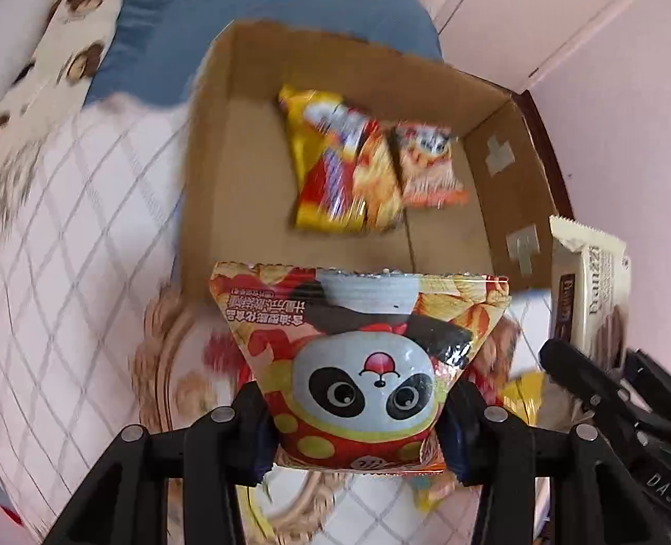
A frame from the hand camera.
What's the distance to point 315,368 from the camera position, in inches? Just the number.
3.2
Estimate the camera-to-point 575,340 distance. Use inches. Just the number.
5.9
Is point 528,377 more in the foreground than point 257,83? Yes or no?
no
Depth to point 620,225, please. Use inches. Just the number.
46.1
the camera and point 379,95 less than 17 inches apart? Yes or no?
yes
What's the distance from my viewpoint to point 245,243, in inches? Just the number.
10.5
